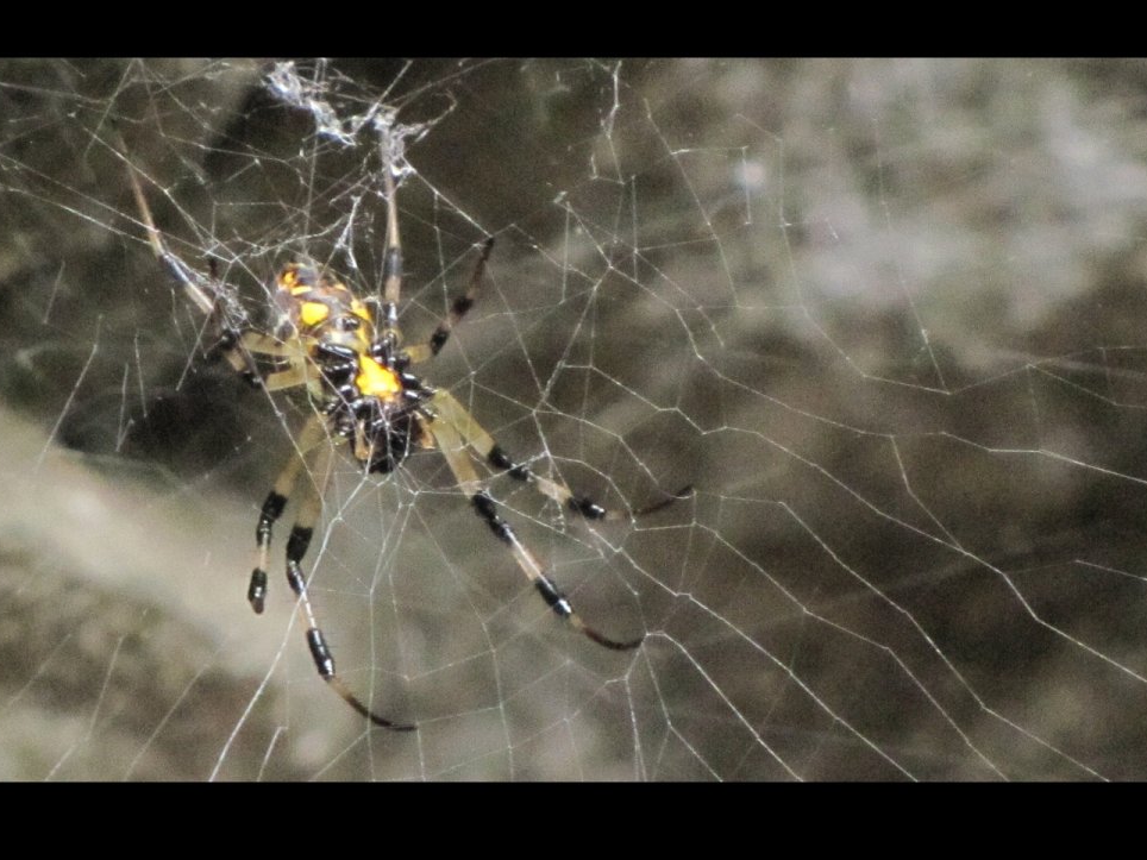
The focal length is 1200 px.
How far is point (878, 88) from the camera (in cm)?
13.5
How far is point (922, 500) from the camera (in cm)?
14.0
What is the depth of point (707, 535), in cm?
14.8
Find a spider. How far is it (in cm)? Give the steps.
Position in the image: (369, 416)
Endpoints: (133, 170), (610, 648)
Size in pixels = sqrt((610 - 133)^2 + (648 - 170)^2) = 675 px
True size: about 6.8 cm
Depth = focal length * true size / size in pixels = 1200 * 6.8 / 675 = 12.1 cm
